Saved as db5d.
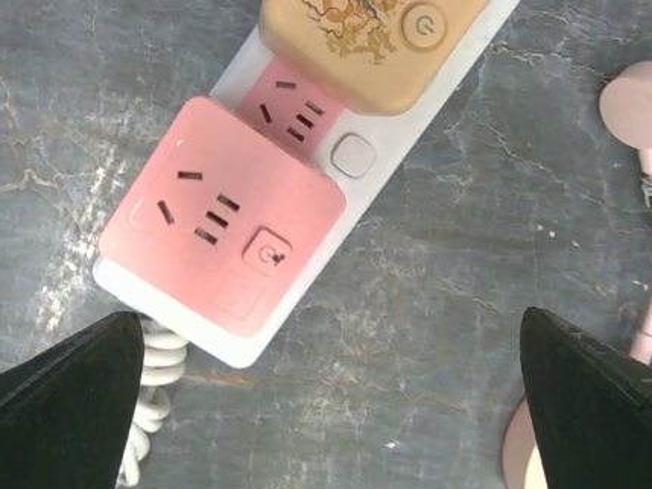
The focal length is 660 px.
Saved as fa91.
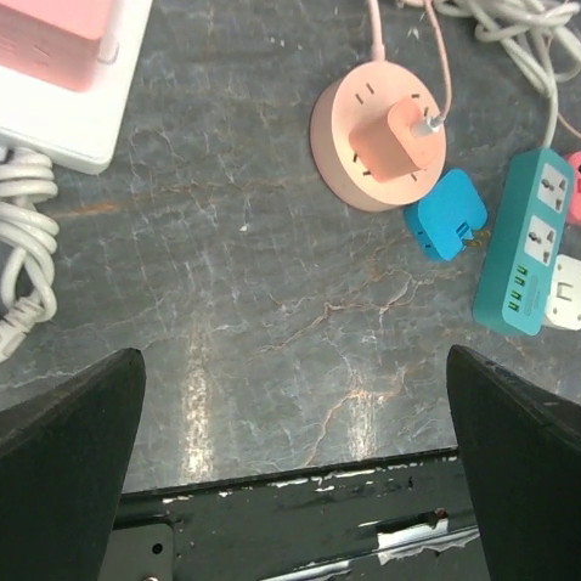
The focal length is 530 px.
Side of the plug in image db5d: left.
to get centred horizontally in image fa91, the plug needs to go left.
